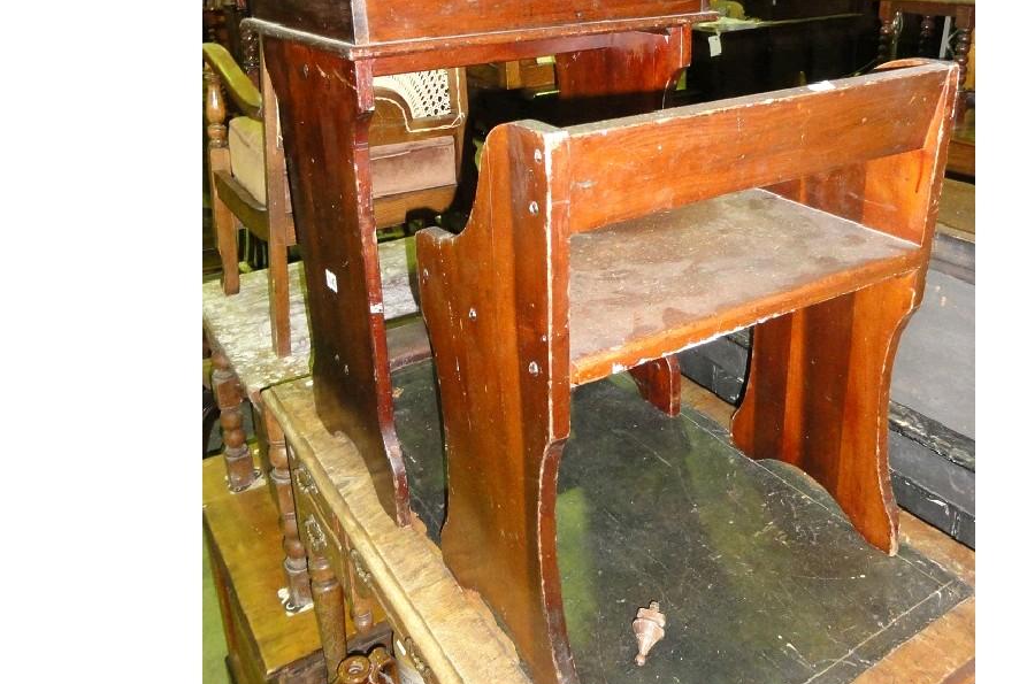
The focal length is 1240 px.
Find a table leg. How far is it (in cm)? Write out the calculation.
Position in the image: (342, 253)
Endpoints: (309, 48), (398, 521)
Size in the image = √((398 - 309)² + (521 - 48)²) = 481 px
Actual size ≈ 59.7 cm
Distance from the camera = focal length × actual size / size in the image = 1240 × 59.7 / 481 = 153.9 cm
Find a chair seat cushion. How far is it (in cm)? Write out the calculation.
Position in the image: (384, 162)
Endpoints: (229, 153), (457, 167)
Size in the image = √((457 - 229)² + (167 - 153)²) = 228 px
Actual size ≈ 39.5 cm
Distance from the camera = focal length × actual size / size in the image = 1240 × 39.5 / 228 = 214.8 cm
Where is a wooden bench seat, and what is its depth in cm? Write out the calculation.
Position in the image: (672, 287)
Endpoints: (445, 522), (953, 79)
Size in the image = √((953 - 445)² + (522 - 79)²) = 674 px
Actual size ≈ 70.1 cm
Distance from the camera = focal length × actual size / size in the image = 1240 × 70.1 / 674 = 129.0 cm
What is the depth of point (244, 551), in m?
2.272
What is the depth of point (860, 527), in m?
1.550
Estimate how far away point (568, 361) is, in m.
1.170
